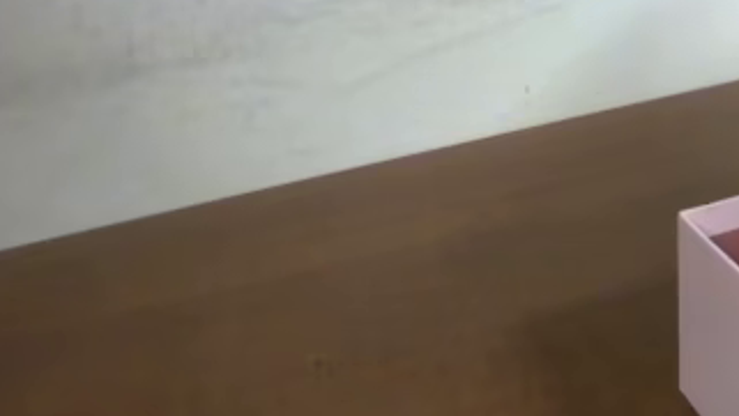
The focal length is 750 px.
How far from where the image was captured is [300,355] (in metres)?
0.41

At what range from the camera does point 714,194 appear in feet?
1.52

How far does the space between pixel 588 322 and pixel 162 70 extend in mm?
367

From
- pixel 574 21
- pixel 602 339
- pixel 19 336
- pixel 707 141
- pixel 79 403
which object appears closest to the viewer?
pixel 602 339

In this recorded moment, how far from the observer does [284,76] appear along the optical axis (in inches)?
22.88

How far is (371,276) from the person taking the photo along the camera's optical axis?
0.47 meters

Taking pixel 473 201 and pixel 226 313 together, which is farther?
pixel 473 201

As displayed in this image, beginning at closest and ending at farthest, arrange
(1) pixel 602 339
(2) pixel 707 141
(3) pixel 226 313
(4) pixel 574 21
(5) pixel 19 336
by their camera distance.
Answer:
(1) pixel 602 339
(3) pixel 226 313
(5) pixel 19 336
(2) pixel 707 141
(4) pixel 574 21

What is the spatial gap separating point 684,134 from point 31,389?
473mm

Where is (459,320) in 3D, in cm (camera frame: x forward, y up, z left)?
(40.7, -6.2, -5.0)

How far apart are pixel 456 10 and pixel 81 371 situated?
1.185 feet

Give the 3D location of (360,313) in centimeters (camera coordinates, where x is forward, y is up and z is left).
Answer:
(43.5, -6.2, 0.5)

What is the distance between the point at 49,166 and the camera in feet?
1.97

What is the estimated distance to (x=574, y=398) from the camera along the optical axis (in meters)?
0.34

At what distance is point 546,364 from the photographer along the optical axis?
1.182 ft

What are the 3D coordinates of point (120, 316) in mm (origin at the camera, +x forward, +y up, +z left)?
(493, -71, 161)

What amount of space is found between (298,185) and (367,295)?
0.618 feet

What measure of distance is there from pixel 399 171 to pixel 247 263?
148mm

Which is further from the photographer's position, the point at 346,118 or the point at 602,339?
the point at 346,118

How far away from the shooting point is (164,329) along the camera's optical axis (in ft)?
1.53

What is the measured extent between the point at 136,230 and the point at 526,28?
0.34m

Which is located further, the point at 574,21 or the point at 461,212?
the point at 574,21

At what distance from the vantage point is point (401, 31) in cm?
57.2
